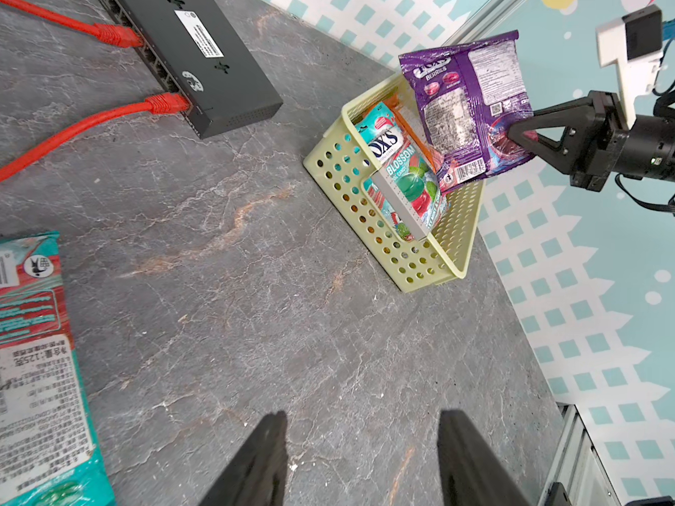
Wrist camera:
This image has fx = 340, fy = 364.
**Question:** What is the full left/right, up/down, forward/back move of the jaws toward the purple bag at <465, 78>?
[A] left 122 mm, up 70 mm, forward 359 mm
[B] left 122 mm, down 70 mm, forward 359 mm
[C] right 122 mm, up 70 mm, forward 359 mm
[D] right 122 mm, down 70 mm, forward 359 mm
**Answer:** C

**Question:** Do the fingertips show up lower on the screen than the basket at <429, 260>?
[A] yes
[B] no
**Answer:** A

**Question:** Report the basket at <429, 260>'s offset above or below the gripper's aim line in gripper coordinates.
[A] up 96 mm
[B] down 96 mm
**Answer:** B

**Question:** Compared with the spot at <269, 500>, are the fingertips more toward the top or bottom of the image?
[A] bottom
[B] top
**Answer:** B

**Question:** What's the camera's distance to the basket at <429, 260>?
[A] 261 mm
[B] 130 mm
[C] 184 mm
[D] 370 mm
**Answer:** D

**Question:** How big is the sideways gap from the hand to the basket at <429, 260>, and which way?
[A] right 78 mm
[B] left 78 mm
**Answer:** A

